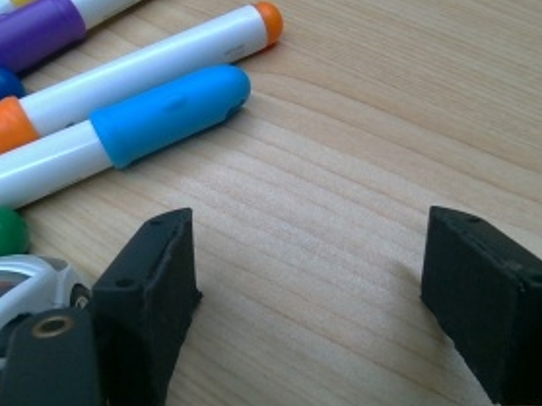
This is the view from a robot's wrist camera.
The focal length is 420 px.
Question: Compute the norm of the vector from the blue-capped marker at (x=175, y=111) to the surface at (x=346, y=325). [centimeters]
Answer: 7.5

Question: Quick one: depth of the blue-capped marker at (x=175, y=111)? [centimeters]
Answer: 12.1

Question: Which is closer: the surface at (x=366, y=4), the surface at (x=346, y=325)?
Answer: surface at (x=346, y=325)

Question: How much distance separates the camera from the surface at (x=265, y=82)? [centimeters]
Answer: 14.8

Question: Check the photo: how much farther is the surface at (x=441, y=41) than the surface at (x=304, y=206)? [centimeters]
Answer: 3.8

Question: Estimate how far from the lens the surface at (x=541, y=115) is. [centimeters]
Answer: 14.0

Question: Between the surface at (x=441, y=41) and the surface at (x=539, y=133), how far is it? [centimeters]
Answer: 5.0

